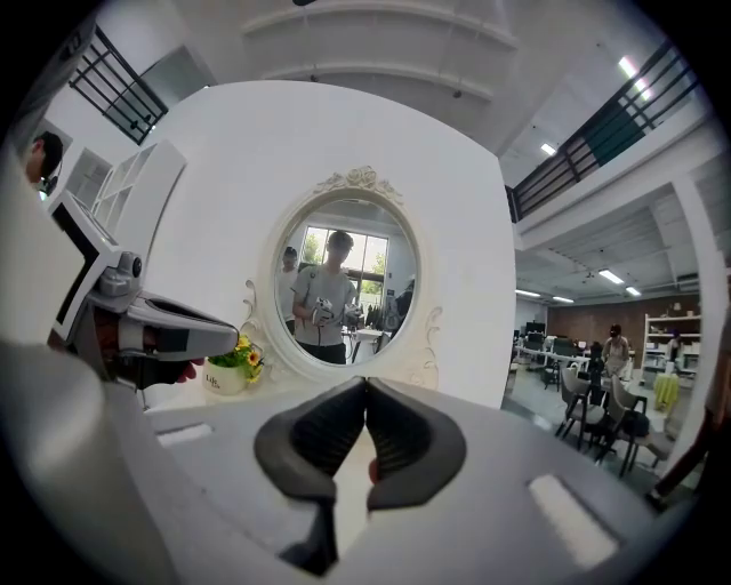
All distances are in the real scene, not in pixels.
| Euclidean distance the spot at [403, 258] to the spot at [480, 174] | 569 mm. |
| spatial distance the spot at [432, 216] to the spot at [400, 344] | 417 mm. |
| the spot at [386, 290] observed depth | 517 mm. |
